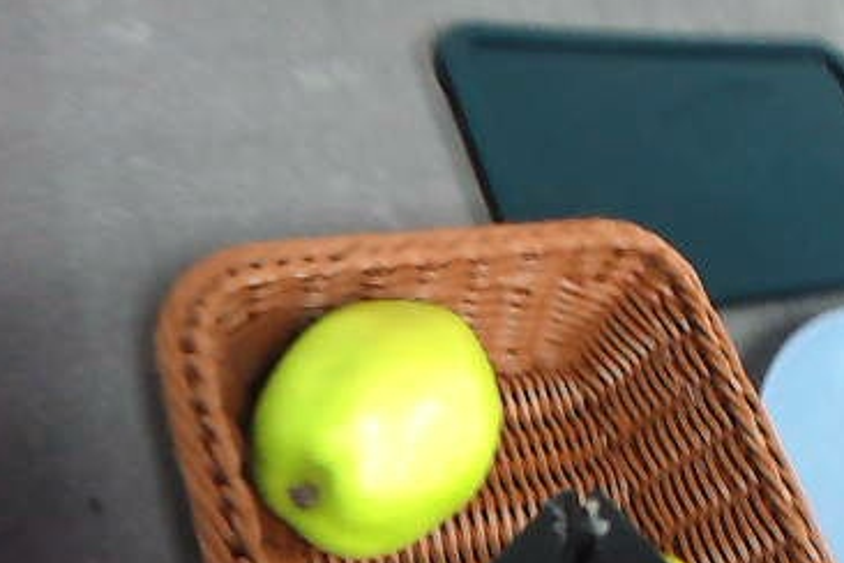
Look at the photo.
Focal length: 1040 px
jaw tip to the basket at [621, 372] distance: 283 mm.
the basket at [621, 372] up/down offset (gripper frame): Down: 95 mm.
